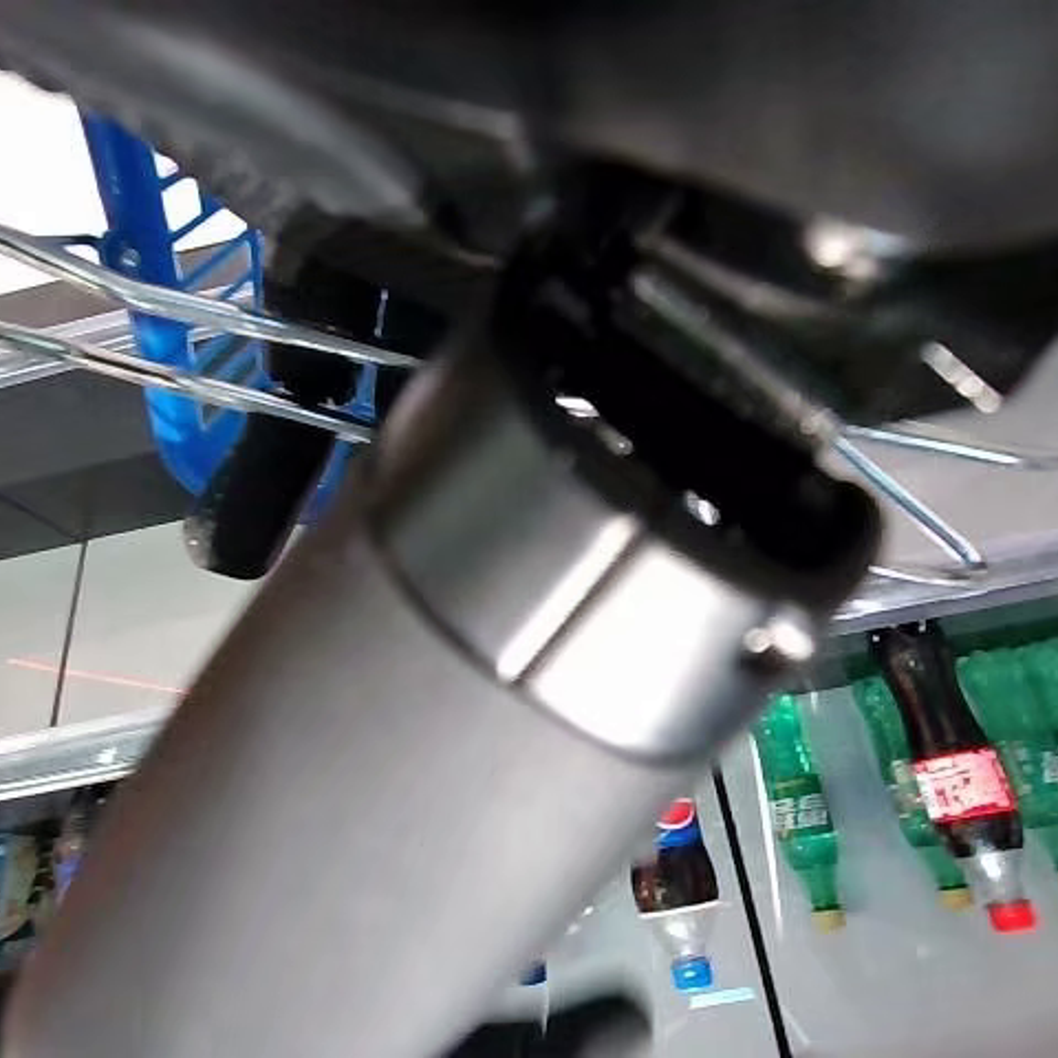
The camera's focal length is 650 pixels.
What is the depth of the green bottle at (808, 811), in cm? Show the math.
Actual span ~ 5.6 cm
Opposite edges: (773, 822), (828, 806)
Span in pixels = sqrt((828 - 773)**2 + (822 - 806)**2) = 57 px
Depth = focal length * actual span / span in pixels = 650 * 5.6 / 57 = 63.9 cm
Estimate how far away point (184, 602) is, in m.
0.86
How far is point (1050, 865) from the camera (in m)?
0.62
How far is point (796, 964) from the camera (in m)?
0.63
